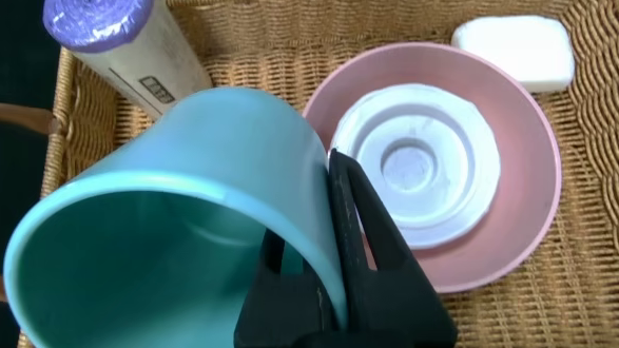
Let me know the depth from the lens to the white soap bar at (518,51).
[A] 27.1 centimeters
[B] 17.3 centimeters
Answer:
A
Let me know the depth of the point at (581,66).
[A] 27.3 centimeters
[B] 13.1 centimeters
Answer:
A
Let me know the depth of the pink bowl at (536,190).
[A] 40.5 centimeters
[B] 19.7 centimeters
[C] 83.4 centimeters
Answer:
B
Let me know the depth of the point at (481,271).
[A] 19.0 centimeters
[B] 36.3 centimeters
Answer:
A
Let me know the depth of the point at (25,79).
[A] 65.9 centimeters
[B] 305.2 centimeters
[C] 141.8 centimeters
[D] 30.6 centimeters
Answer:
D
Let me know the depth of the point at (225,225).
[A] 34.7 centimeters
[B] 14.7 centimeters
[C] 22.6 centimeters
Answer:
B
